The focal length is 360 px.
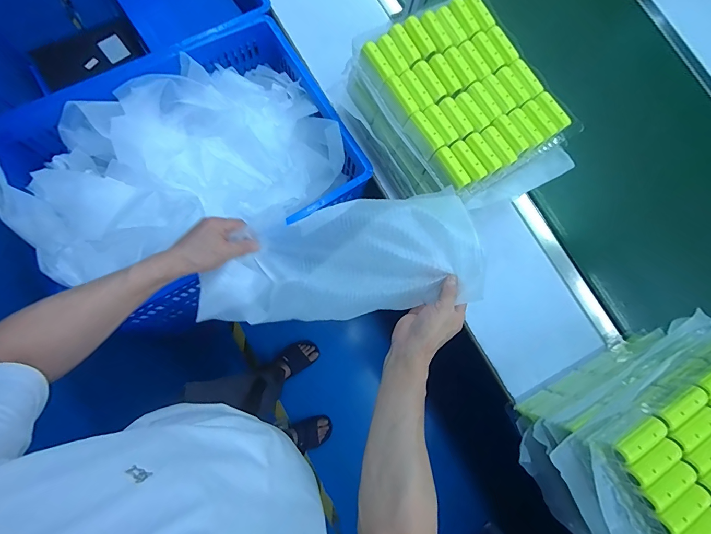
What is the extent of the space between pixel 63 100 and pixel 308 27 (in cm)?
56.3

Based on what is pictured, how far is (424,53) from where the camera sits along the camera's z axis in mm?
642

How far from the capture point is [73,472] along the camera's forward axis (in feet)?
0.781

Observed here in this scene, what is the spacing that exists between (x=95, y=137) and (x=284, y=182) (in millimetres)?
425

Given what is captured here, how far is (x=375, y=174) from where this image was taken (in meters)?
0.784

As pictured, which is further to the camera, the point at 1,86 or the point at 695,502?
the point at 1,86

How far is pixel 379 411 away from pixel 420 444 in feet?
0.196

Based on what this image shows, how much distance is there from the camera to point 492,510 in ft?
4.525

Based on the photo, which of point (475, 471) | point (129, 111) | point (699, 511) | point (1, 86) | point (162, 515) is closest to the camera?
point (162, 515)

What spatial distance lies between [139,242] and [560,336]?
2.933ft

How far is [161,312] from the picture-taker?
31.27 inches

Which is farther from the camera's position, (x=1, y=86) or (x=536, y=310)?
(x=1, y=86)

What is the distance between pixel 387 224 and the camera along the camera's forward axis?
0.530 metres

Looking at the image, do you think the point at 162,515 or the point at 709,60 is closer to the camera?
the point at 162,515

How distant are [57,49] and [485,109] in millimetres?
1238

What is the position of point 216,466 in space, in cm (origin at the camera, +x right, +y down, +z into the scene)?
(-12.4, 17.8, 31.8)

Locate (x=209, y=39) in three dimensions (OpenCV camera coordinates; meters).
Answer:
(-0.337, -0.525, 0.822)

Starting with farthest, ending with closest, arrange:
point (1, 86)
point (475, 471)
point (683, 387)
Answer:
point (475, 471) → point (1, 86) → point (683, 387)

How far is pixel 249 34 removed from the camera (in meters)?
0.879

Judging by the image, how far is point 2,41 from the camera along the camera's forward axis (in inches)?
37.45

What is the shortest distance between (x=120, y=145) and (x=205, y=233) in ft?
1.266

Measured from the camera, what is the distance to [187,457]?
30.6cm

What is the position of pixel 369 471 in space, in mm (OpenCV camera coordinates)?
(17, 235, 411)
